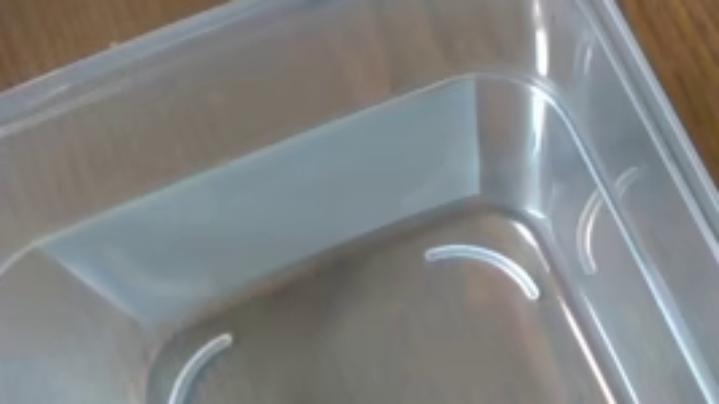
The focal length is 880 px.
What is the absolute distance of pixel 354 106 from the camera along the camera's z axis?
0.167 meters

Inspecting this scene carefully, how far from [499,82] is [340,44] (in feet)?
0.118

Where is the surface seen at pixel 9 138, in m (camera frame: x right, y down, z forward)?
(-0.052, -0.009, 0.142)

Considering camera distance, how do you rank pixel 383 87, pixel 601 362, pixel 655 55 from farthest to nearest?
1. pixel 655 55
2. pixel 601 362
3. pixel 383 87

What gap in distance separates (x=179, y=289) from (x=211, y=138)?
6.2 centimetres

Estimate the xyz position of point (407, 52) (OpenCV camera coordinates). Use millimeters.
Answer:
(9, -26, 158)

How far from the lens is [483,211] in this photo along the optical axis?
0.754 ft

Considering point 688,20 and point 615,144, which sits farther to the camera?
point 688,20

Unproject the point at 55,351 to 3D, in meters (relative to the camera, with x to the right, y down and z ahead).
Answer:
(-0.070, 0.035, 0.212)

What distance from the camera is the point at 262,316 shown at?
230mm

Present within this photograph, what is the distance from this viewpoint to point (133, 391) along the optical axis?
0.745 ft

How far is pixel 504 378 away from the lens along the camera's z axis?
0.215m

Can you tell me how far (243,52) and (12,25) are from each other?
0.508ft

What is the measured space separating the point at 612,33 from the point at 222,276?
0.116m

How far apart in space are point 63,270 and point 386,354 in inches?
3.17

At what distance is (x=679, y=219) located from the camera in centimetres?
12.6

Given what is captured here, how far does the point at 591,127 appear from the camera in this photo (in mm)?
152

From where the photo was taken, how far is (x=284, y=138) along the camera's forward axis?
169mm

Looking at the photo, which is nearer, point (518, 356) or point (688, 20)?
point (518, 356)

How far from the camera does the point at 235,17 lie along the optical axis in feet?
0.474

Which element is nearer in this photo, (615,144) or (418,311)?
(615,144)

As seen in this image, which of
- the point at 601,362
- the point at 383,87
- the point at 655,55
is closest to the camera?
the point at 383,87

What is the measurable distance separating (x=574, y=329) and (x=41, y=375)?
0.439 feet
